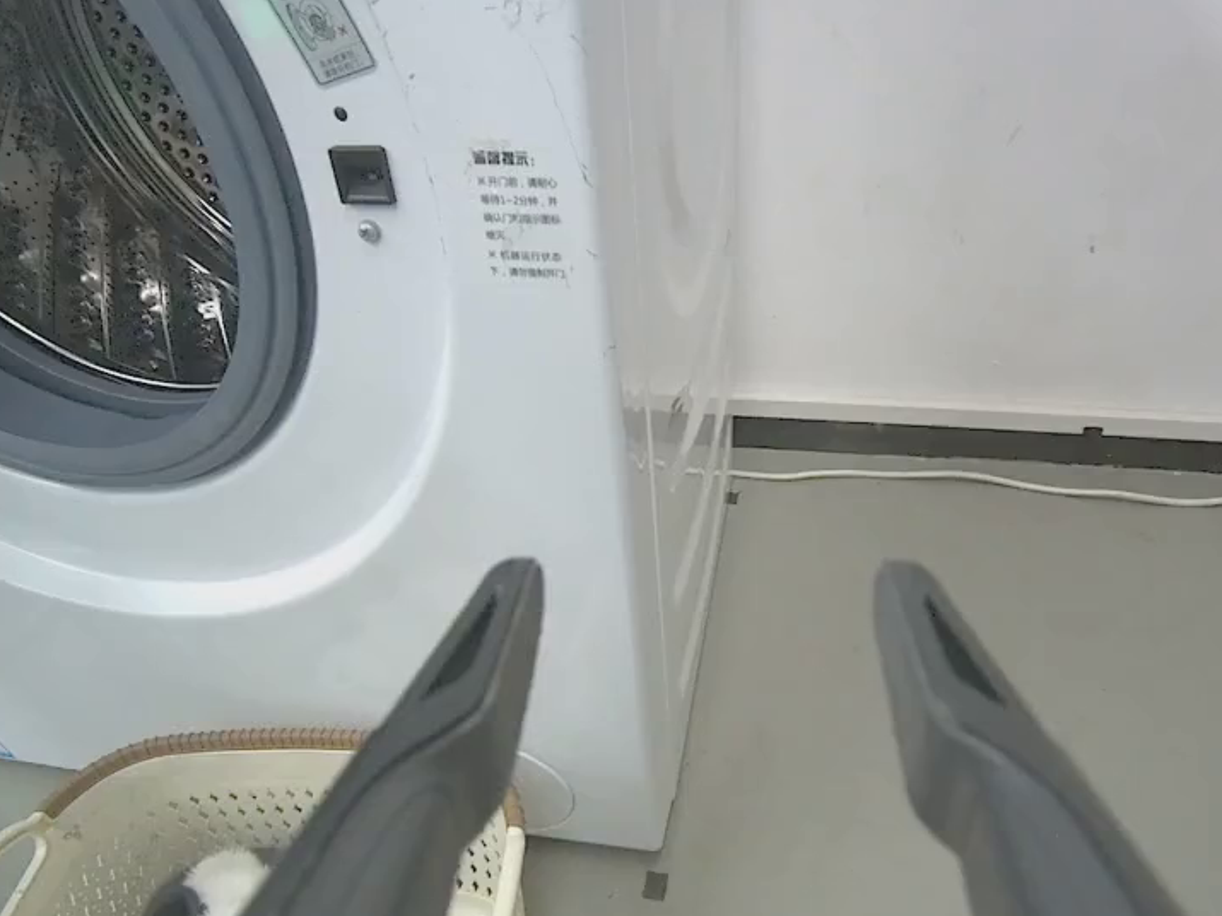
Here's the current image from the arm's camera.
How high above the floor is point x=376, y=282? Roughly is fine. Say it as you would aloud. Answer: Forty-three centimetres.
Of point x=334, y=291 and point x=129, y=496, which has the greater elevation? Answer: Point x=334, y=291.
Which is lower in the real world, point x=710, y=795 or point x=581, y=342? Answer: Point x=710, y=795.
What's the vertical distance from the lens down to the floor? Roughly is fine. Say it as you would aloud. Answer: Fifty-eight centimetres.
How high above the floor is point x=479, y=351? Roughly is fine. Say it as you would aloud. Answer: Forty-two centimetres.
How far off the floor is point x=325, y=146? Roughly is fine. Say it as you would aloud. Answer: Forty-nine centimetres.
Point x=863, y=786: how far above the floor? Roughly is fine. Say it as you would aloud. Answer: Zero centimetres.
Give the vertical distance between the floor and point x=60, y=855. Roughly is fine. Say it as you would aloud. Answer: Thirteen centimetres.
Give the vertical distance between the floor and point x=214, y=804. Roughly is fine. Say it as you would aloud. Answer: Ten centimetres.
